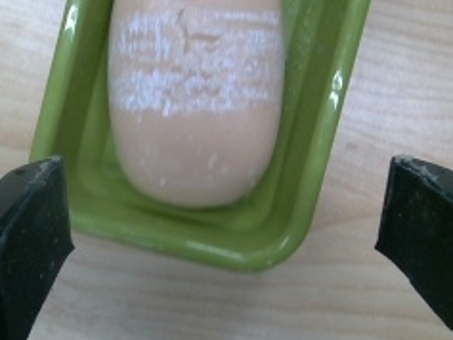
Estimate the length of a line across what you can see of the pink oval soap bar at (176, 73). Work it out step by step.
Physical size ≈ 5.5 cm
Endpoints: (109, 73), (283, 73)
Size in pixels = 283 - 109 = 174 px
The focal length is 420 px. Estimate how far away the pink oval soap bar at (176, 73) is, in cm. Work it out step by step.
Depth = focal length * physical size / size in pixels = 420 * 5.5 / 174 = 13.3 cm
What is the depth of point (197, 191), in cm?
13.3
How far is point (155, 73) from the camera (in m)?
0.125
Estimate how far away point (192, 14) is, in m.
0.124
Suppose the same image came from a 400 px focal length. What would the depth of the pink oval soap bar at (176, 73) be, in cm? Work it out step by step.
Depth = focal length * physical size / size in pixels = 400 * 5.5 / 174 = 12.6 cm
